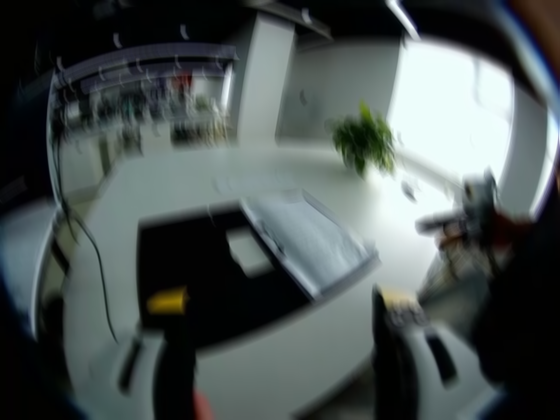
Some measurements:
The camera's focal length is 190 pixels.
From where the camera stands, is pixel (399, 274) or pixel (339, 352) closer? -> Pixel (339, 352).
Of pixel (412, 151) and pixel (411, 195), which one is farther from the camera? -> Pixel (412, 151).
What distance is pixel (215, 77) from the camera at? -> 533.6 cm.
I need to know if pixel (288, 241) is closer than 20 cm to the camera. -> Nope.
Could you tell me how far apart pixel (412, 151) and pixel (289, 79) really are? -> 284.8 cm.
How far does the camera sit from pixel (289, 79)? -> 318.9 cm.
